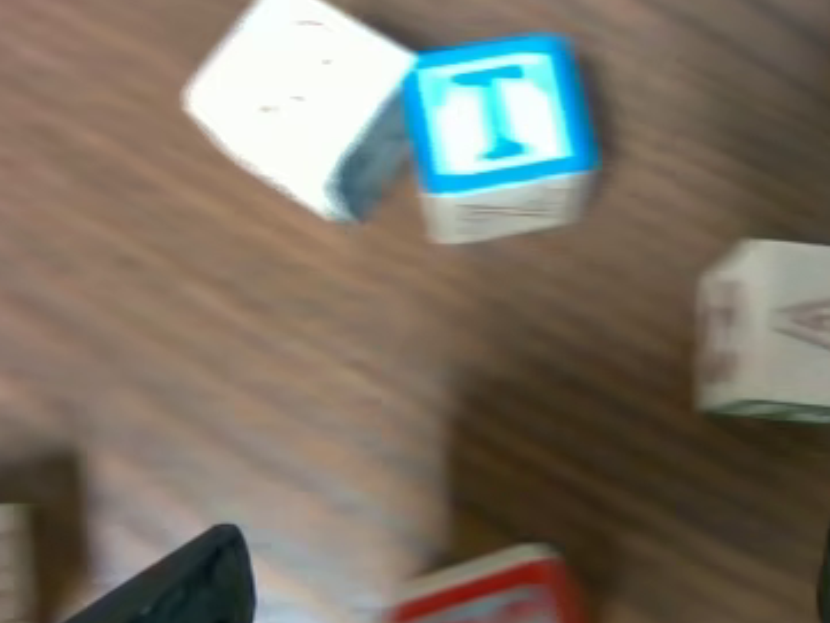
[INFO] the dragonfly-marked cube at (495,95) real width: 33 millimetres
